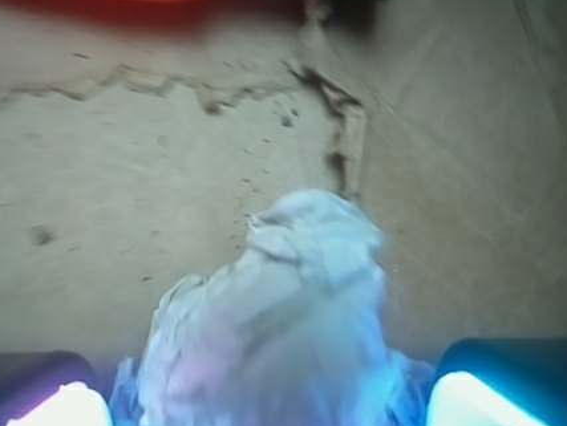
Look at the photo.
The distance between the lens and the spot at pixel <104, 186> is 3.7 in.
The camera sees the spot at pixel <318, 93> at a depth of 4.3 in.
Along the camera's viewing axis, the spot at pixel <85, 201> is 3.7 in out.
The spot at pixel <96, 254> appears at a camera distance of 3.6 in.
The z-distance from the camera to the spot at pixel <65, 242> is 3.5 in.
